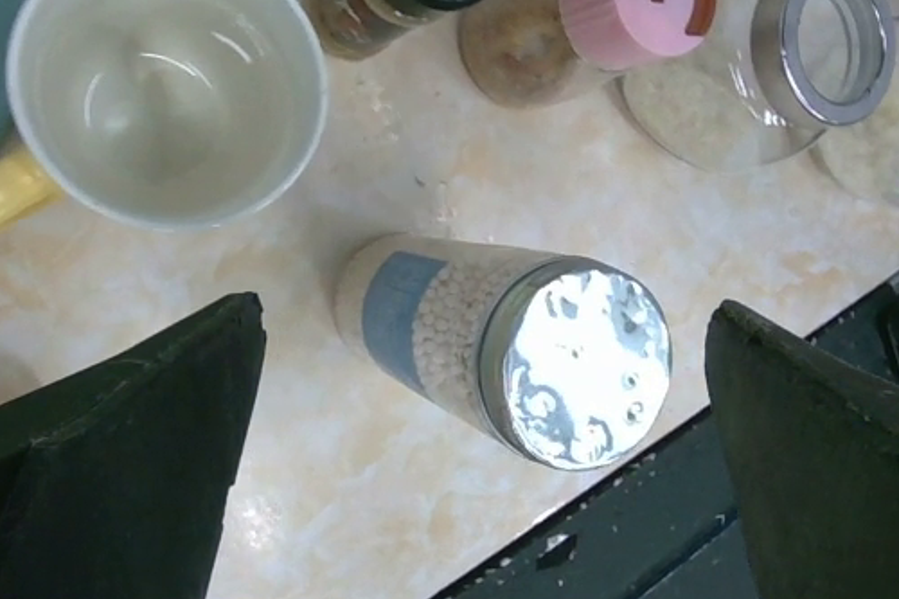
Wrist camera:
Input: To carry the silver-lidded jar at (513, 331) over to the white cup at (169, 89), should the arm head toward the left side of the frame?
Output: yes
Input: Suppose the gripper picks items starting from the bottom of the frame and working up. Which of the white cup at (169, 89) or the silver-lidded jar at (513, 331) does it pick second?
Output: the white cup
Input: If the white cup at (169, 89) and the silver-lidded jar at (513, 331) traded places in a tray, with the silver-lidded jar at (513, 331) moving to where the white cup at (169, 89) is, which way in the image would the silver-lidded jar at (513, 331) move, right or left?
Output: left
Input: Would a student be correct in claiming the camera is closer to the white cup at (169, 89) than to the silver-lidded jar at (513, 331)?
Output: no
